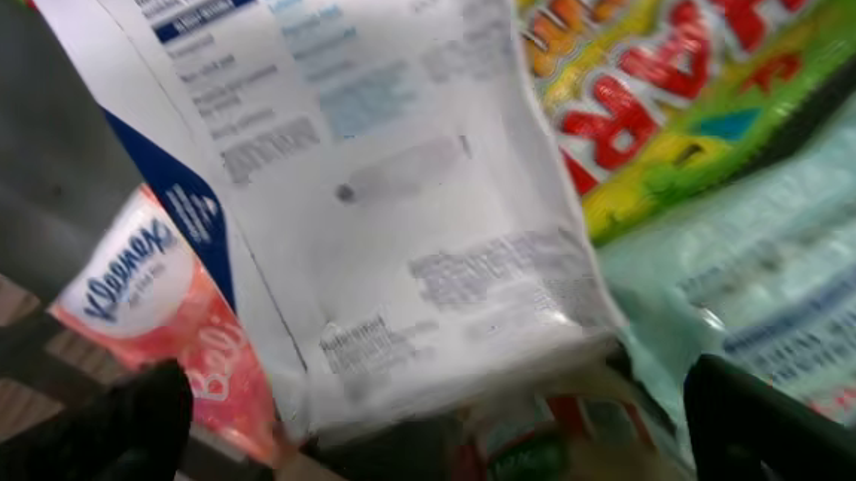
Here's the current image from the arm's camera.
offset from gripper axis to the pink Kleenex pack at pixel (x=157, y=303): left by 6.9 cm, then up by 0.1 cm
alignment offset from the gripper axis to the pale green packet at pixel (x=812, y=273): right by 8.5 cm, then up by 1.2 cm
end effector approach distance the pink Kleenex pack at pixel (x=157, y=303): 2.5 cm
